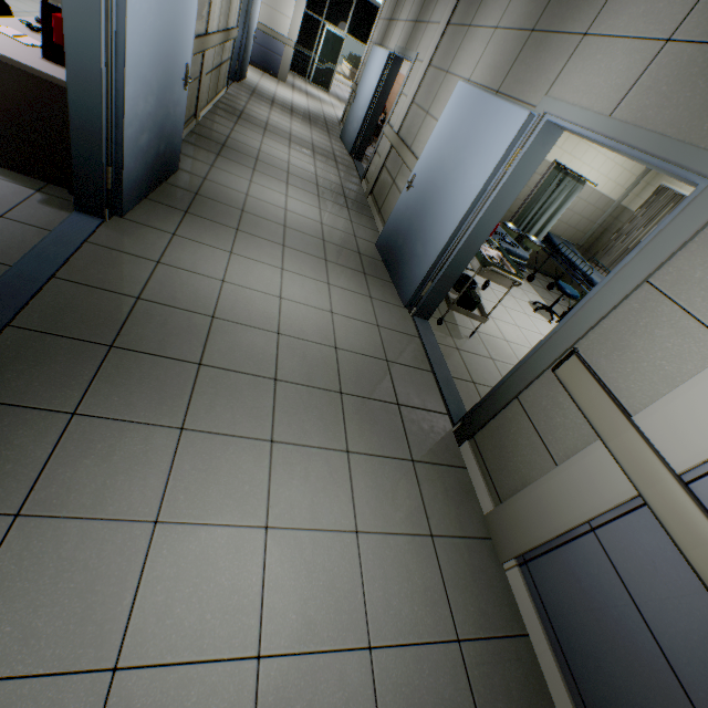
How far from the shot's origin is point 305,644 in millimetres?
1509

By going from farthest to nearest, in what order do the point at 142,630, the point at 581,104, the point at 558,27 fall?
the point at 558,27
the point at 581,104
the point at 142,630

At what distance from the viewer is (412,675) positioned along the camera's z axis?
1.59 m

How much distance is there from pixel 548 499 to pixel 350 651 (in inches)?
51.3

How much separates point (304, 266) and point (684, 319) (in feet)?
10.1

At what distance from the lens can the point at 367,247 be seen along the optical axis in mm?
4906

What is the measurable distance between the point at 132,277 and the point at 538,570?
10.7 feet

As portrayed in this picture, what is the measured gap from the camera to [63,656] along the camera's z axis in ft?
3.96

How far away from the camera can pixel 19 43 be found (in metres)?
2.52

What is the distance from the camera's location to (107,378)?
197 centimetres

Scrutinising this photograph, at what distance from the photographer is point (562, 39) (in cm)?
281

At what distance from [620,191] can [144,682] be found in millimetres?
9385

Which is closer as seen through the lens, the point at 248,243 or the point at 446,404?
the point at 446,404

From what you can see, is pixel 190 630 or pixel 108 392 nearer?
pixel 190 630

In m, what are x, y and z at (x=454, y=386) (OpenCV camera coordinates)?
(0.94, 0.31, 3.32)

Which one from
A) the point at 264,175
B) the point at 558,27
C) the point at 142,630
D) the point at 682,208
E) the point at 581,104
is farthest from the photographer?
the point at 264,175

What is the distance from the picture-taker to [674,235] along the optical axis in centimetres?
174

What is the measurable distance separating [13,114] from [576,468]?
4.39 m

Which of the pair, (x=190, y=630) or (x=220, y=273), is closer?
(x=190, y=630)

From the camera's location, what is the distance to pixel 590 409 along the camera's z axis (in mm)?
1894

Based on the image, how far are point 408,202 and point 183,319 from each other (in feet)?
10.0

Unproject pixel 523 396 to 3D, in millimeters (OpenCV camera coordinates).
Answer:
(1136, 285, 2367)

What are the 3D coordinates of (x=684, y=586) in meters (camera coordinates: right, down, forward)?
(1.34, 0.95, 1.44)
